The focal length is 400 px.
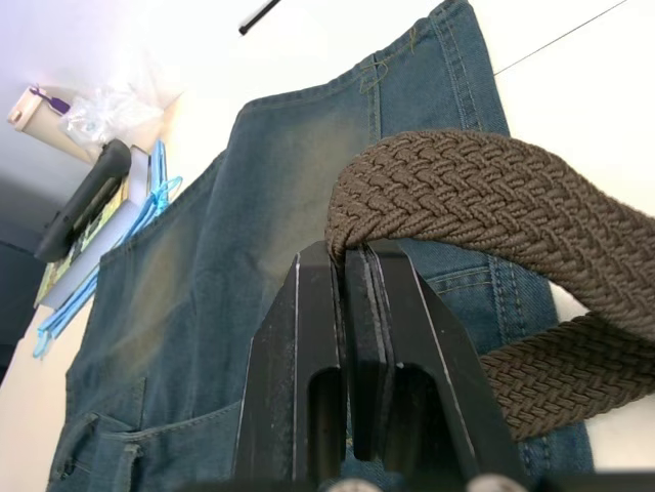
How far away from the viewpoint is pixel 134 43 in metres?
0.664

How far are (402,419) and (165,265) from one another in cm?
40.7

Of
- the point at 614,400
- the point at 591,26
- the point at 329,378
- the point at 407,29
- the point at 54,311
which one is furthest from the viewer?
the point at 54,311

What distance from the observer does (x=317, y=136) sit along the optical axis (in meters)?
0.321

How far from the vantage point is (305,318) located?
0.065 meters

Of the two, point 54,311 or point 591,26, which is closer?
point 591,26

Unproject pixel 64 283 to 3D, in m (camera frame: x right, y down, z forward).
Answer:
(-0.383, 0.060, 0.581)

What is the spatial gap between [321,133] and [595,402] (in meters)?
0.260

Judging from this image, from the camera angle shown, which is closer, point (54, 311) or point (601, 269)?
point (601, 269)

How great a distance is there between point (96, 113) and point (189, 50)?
0.617ft

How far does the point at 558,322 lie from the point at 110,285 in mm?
505

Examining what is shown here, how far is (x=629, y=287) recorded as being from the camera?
7.4 cm

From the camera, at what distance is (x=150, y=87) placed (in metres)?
0.716

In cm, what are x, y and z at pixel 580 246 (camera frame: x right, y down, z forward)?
(4.7, 0.1, 7.3)

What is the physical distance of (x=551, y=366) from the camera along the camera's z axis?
0.116 metres

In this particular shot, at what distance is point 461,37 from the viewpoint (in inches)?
9.89

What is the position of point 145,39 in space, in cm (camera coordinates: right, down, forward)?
(-30.0, -33.5, 65.8)

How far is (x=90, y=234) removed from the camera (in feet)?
1.871

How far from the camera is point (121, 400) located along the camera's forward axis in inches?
13.65

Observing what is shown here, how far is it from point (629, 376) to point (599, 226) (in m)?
0.060

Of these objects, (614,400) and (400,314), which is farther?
(614,400)

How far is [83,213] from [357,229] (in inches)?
24.72

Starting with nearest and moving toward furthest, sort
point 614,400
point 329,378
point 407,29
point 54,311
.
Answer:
1. point 329,378
2. point 614,400
3. point 407,29
4. point 54,311
